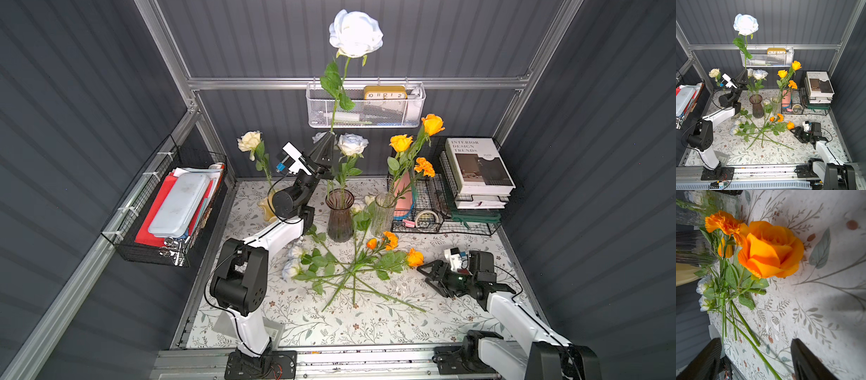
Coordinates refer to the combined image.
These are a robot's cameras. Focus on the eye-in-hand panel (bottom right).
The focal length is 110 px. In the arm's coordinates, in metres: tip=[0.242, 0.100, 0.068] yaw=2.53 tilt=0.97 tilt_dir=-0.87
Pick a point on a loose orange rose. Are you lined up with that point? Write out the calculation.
Loose orange rose: pixel (770, 249)
Where the gripper would land if lowered vertically: (800, 319)
Offset right in the image: about -0.009 m
Offset up in the image: about 0.077 m
Image right, in the arm's axes = (cos(yaw), sin(yaw)) = (cos(2.53), sin(2.53)) = (-0.819, 0.574)
Image up, in the arm's axes = (-sin(yaw), cos(yaw)) = (-0.574, -0.819)
Move = offset right * image right + offset up * image up = -0.009 * (-0.819, 0.574) + 0.077 * (-0.574, -0.819) = (-0.037, -0.068) m
Target = tip + move = (0.242, 0.100) + (-0.037, -0.068) = (0.205, 0.032) m
Distance to move = sqrt((-0.037)^2 + (-0.068)^2) = 0.077 m
Lined up (within 0.02 m)? 0.077 >= 0.02, so no
